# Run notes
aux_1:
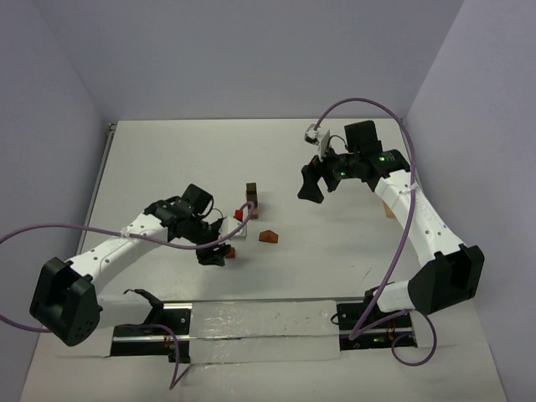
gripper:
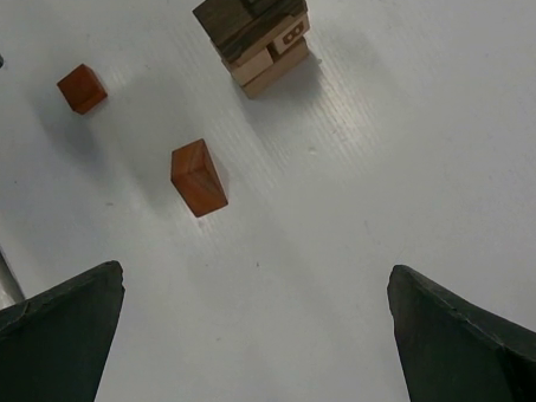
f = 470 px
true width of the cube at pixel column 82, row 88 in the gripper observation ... 33 millimetres
